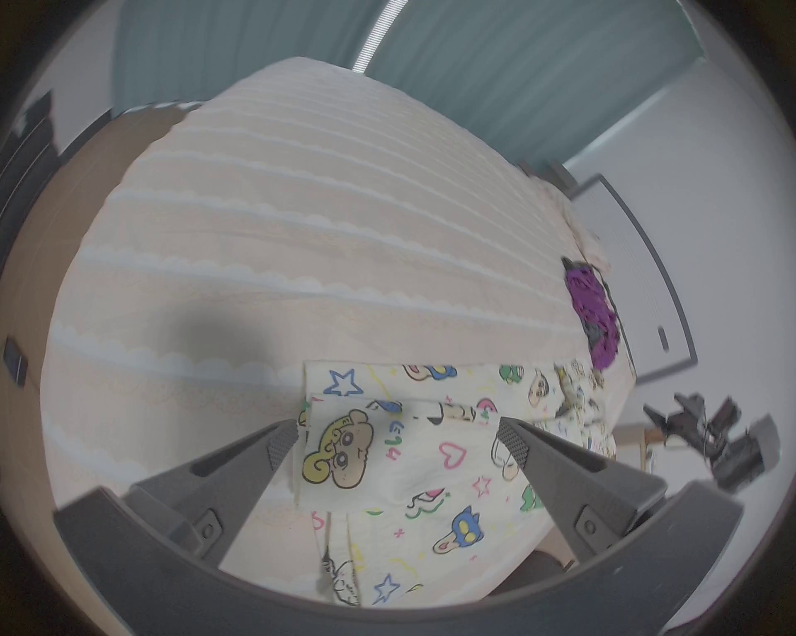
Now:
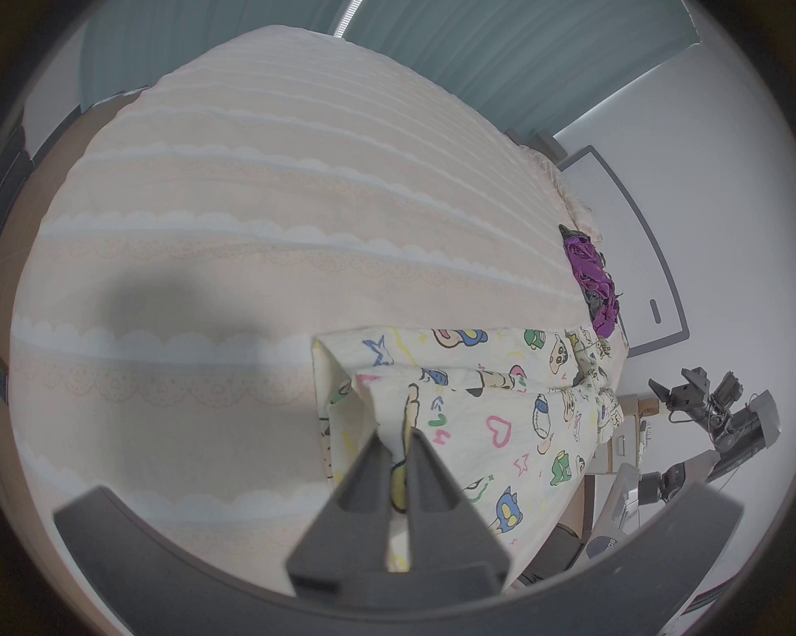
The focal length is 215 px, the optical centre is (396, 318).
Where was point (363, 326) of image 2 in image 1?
[342, 361]
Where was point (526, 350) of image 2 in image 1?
[499, 384]
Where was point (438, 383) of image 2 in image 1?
[389, 411]
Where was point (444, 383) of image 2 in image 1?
[397, 410]
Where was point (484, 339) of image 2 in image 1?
[453, 374]
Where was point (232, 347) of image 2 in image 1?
[246, 370]
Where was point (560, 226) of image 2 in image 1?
[563, 258]
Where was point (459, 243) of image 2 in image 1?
[444, 287]
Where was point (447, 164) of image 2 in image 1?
[443, 208]
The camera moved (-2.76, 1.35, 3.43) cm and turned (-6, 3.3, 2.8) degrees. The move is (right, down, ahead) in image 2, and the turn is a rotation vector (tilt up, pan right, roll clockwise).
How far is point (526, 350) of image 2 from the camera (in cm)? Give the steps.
Same point in image 1: (499, 384)
Lens distortion: too large to triangulate
Depth by eye ≈ 19.0 cm
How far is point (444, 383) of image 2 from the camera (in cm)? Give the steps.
Same point in image 1: (397, 410)
Lens distortion: small
Without the rotation = (397, 410) rotated by (6, -3.3, -2.8) degrees = (389, 385)
Parallax in x = 389 - 444 = -55 px
Pixels from centre = 389 - 396 = -7 px
Depth = (focal length * move right - pixels from centre * move ahead) / parallax = (215 * (-2.76) - (-7) * 3.43) / (-55) = (-593.4 - (-24.01)) / (-55) = -569.39 / (-55) = 10.4 cm
